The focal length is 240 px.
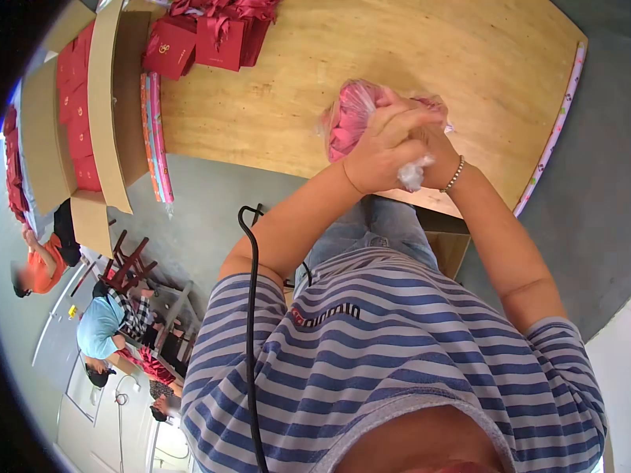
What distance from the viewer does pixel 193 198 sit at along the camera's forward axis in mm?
1418

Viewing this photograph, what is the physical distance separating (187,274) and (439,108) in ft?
6.947

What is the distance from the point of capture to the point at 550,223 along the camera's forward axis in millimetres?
512

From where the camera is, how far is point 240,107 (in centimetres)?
58.0

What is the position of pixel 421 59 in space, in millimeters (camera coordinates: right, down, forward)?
(229, -430, 425)

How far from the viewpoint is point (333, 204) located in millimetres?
306

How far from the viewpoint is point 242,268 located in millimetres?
318

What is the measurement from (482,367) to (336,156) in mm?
338

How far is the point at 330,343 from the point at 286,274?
0.559ft

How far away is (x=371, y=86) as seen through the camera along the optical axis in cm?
28.9

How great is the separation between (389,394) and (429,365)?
0.041 metres

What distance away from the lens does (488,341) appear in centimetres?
15.8

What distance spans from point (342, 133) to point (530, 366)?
37.2 cm

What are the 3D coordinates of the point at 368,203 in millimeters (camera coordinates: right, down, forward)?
(163, -103, 731)

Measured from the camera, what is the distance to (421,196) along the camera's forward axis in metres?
0.675

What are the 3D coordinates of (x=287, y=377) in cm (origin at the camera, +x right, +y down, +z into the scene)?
(-2.4, 10.0, 15.3)

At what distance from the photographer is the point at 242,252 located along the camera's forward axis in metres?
0.318
